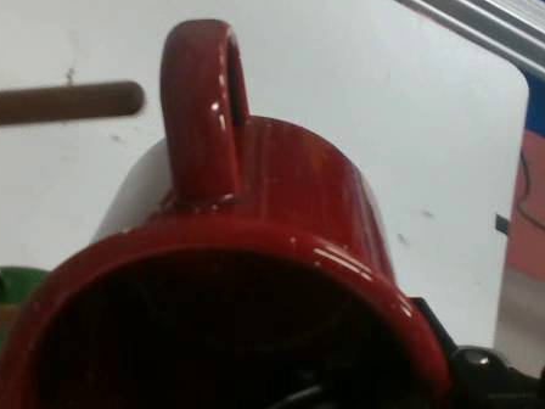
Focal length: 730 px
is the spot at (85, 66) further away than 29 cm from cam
Yes
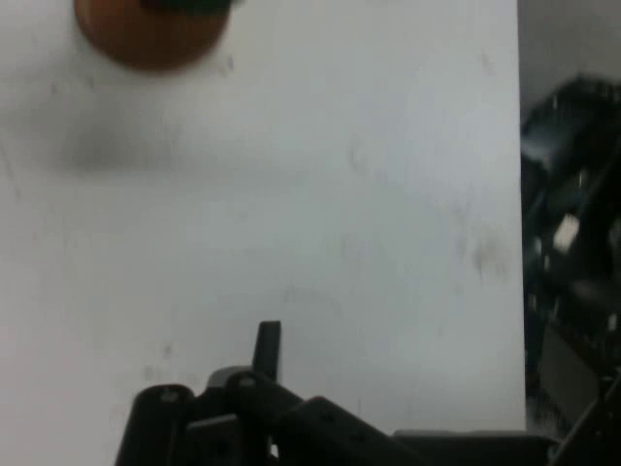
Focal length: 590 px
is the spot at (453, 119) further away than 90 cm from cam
No
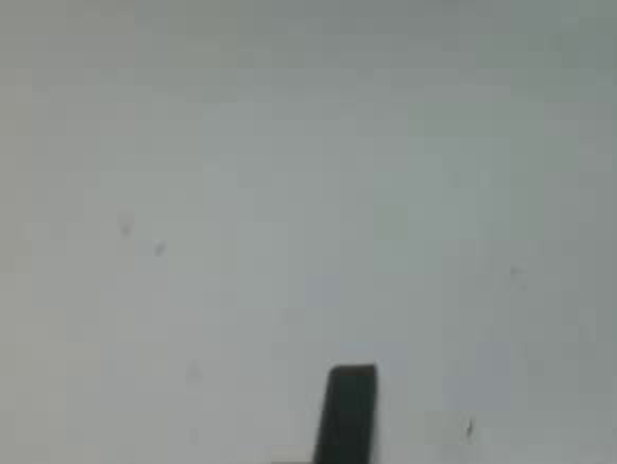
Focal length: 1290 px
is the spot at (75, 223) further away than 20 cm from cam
Yes
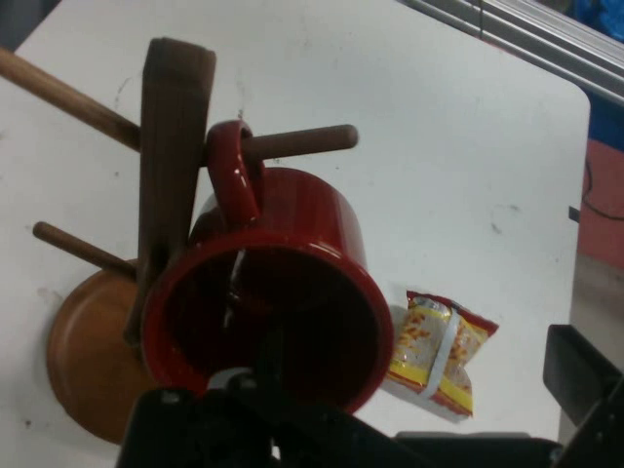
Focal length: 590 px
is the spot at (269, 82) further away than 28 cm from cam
Yes
